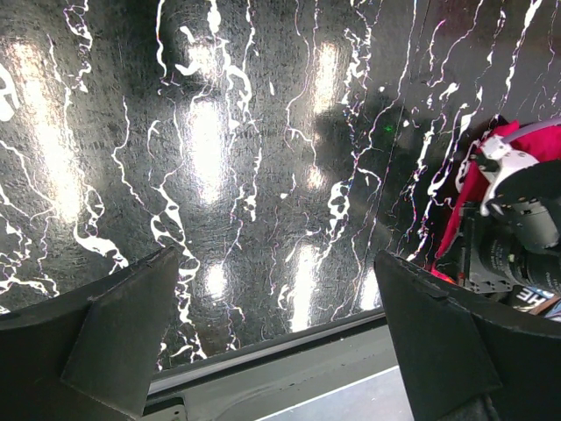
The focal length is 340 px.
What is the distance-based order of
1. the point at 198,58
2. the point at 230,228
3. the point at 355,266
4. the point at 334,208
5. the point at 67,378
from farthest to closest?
the point at 355,266 > the point at 334,208 > the point at 230,228 > the point at 198,58 > the point at 67,378

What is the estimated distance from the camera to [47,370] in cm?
6.9

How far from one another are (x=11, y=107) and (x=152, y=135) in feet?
0.263

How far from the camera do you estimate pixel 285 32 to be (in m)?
0.241

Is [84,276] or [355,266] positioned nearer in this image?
[84,276]

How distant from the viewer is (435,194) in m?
0.395

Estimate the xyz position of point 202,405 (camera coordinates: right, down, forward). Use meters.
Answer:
(-0.099, 0.238, 0.421)

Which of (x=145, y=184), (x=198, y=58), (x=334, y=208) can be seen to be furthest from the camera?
(x=334, y=208)

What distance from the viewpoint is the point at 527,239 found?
0.276 meters

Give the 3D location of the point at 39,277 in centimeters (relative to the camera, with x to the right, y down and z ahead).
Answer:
(-18.8, 4.9, 26.1)

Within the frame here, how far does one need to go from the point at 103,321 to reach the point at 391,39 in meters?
0.286

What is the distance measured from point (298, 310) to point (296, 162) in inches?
7.56

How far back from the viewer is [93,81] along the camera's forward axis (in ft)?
0.693

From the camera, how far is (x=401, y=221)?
1.300ft

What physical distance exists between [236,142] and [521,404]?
0.239 m

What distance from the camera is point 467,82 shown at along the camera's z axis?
32.9 centimetres

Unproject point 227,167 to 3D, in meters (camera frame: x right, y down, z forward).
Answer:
(-0.044, -0.038, 0.277)

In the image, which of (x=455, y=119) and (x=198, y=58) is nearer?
(x=198, y=58)

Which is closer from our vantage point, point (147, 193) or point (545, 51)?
point (147, 193)

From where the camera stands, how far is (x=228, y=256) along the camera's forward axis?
32.3 centimetres

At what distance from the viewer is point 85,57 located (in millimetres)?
204

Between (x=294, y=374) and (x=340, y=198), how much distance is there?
0.891 ft

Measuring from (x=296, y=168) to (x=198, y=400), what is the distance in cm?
31.2
